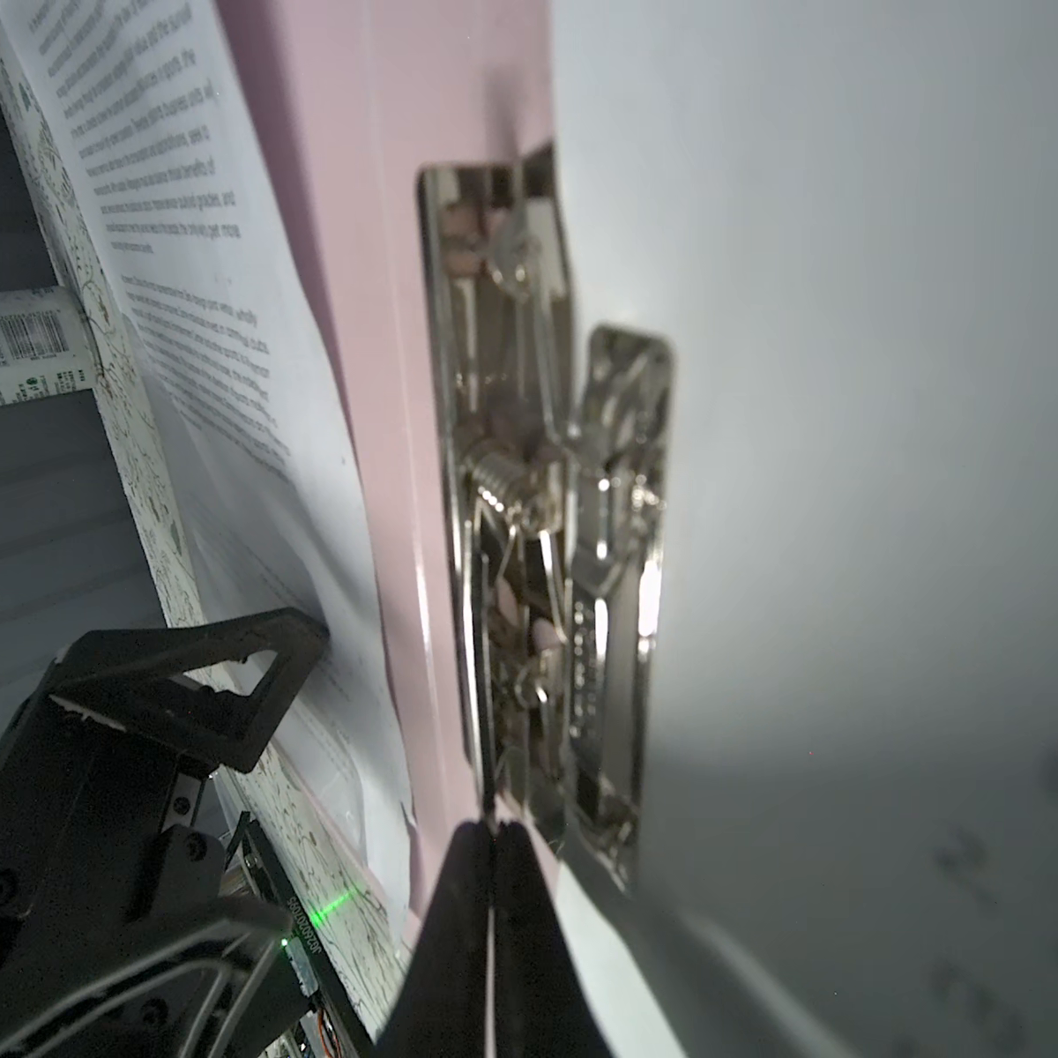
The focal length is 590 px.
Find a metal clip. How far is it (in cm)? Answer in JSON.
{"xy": [539, 762], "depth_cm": 9.4}
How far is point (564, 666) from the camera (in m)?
0.083
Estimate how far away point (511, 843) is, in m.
0.087
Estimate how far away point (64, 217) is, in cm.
30.6
